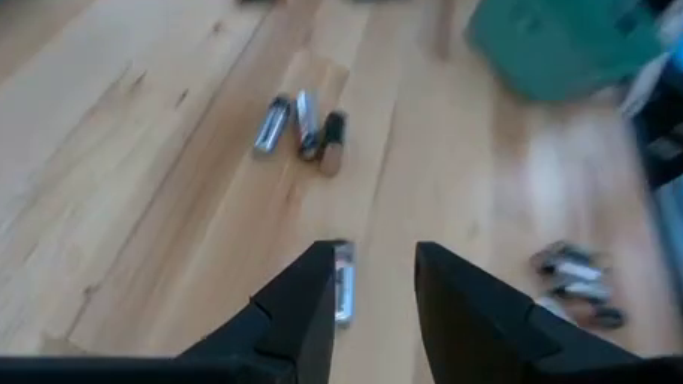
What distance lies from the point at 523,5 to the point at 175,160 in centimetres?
34.8

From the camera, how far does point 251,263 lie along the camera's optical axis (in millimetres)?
258

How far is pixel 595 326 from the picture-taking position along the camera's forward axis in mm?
345

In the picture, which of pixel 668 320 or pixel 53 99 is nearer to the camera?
pixel 53 99

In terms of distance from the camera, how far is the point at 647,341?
362 millimetres

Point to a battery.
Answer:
[344, 295]

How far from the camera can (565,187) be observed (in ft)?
1.404

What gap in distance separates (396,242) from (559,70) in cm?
25.2

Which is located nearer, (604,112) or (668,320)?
(668,320)

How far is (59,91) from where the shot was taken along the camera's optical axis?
0.263m

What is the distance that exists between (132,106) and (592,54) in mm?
370

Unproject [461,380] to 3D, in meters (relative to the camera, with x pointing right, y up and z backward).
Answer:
(0.019, -0.030, -0.078)

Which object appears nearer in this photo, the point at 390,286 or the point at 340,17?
the point at 390,286

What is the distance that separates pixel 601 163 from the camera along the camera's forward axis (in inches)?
18.83

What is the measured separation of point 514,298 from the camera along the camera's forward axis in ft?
0.251

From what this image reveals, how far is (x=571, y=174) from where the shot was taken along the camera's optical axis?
0.444 m

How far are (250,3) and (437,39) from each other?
19.1cm

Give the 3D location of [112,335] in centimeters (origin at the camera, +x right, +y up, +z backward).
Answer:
(-10.1, -6.3, -21.1)
